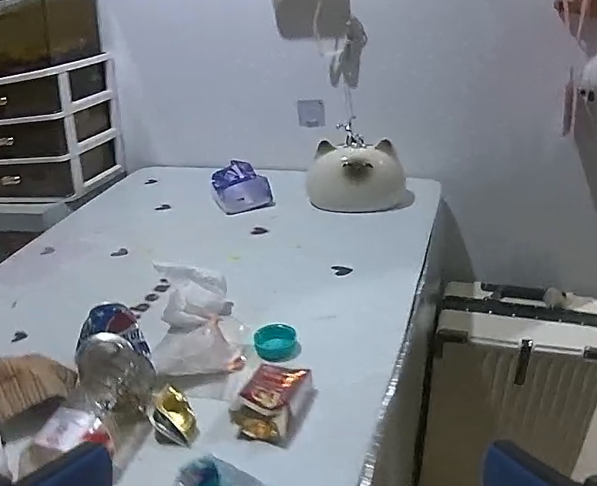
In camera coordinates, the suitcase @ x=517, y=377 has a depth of 1.00 m.
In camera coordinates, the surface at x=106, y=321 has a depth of 0.64 m.
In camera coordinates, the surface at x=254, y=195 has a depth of 1.04 m.
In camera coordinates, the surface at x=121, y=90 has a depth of 1.29 m.
